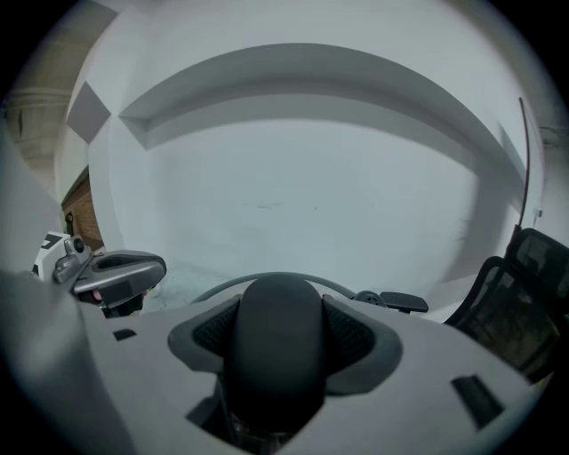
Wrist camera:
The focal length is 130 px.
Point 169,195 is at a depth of 464 mm.
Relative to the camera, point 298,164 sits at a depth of 389 mm.
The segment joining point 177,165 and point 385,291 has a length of 1062 mm.
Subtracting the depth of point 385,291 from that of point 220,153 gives -128 mm.
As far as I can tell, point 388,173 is 361 mm from the camera.
